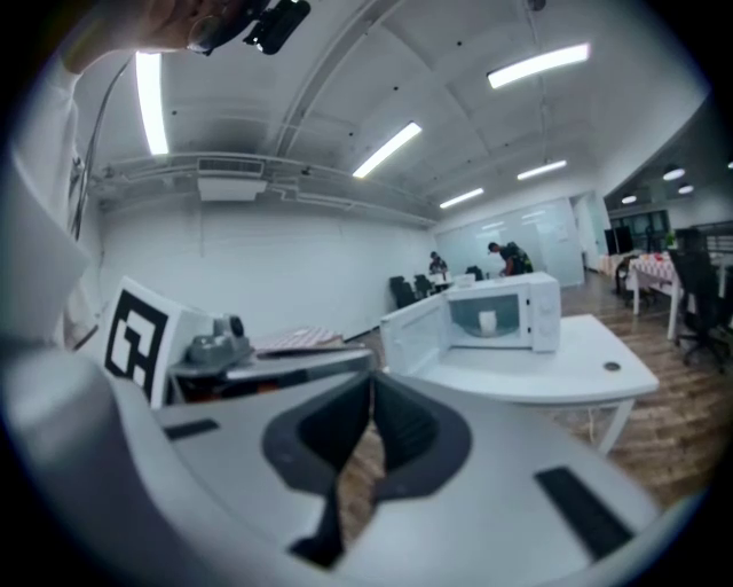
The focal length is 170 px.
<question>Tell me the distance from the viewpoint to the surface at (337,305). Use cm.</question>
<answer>The surface at (337,305) sits about 341.5 centimeters away.</answer>
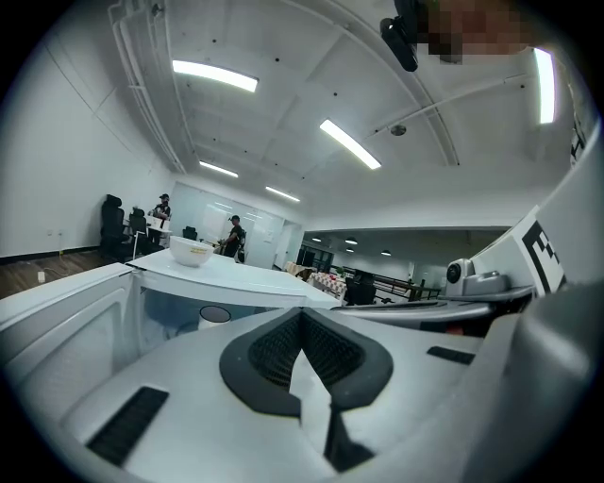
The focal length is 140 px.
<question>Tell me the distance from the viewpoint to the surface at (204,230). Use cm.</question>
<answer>The surface at (204,230) sits about 441.3 centimeters away.</answer>
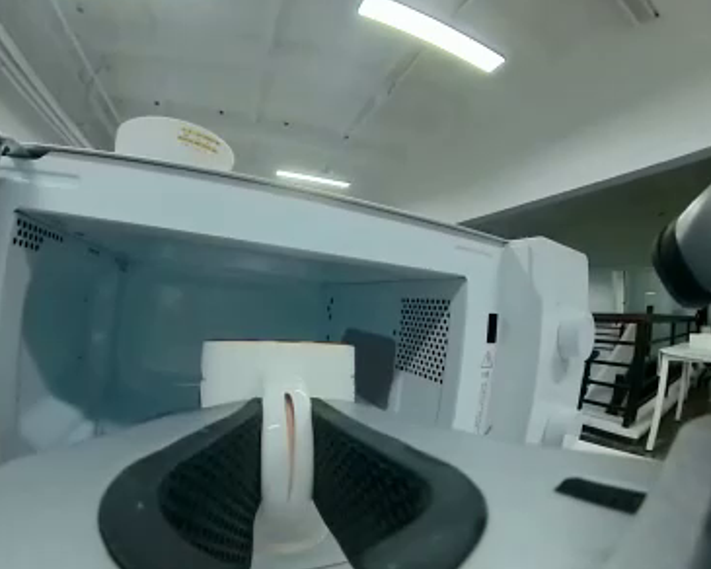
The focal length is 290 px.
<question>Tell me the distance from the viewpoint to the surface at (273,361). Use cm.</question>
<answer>The surface at (273,361) sits about 11.3 centimeters away.</answer>
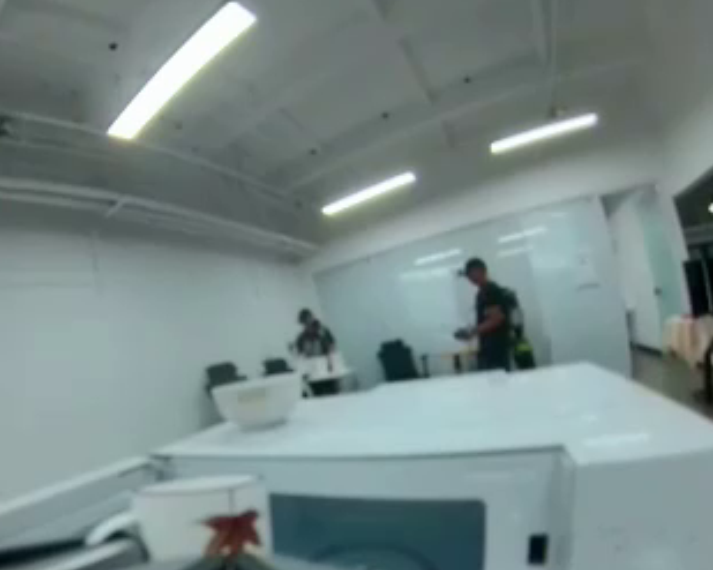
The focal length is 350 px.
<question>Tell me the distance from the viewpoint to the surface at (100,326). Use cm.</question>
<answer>The surface at (100,326) sits about 259.6 centimeters away.</answer>
